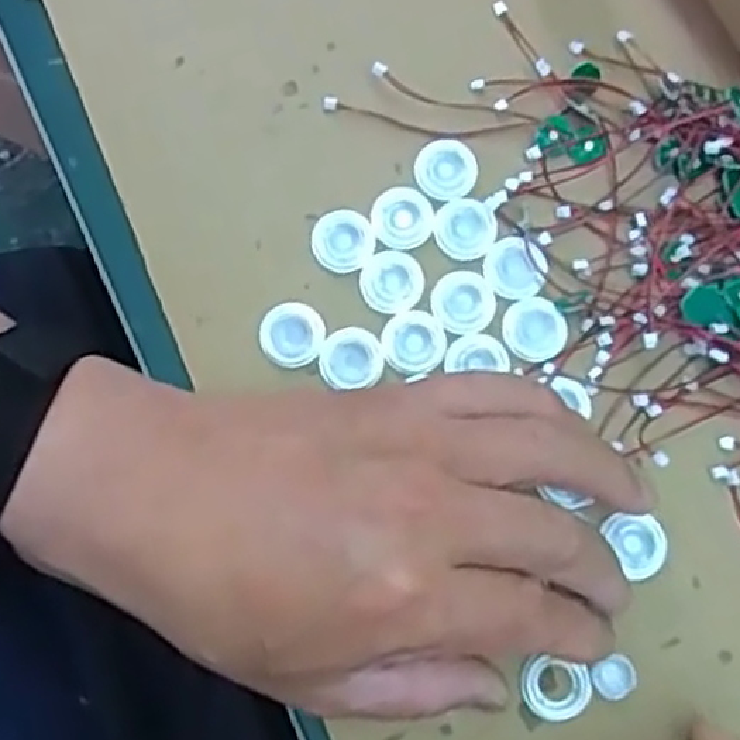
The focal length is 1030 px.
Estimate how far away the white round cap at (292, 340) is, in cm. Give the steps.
Endpoints: (292, 302), (292, 371)
Actual size ≈ 2.5 cm
Size in the image = 371 - 302 = 69 px
Depth = focal length * actual size / size in the image = 1030 * 2.5 / 69 = 37.3 cm
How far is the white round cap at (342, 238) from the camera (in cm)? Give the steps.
Endpoints: (342, 209), (342, 275)
Actual size ≈ 2.4 cm
Size in the image = 275 - 209 = 66 px
Depth = focal length * actual size / size in the image = 1030 * 2.4 / 66 = 37.5 cm
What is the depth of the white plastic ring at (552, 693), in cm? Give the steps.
Endpoints: (519, 689), (593, 689)
Actual size ≈ 2.5 cm
Size in the image = 593 - 519 = 74 px
Depth = focal length * actual size / size in the image = 1030 * 2.5 / 74 = 34.8 cm
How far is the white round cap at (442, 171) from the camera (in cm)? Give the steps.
Endpoints: (413, 170), (479, 170)
Actual size ≈ 2.4 cm
Size in the image = 479 - 413 = 66 px
Depth = focal length * actual size / size in the image = 1030 * 2.4 / 66 = 37.5 cm
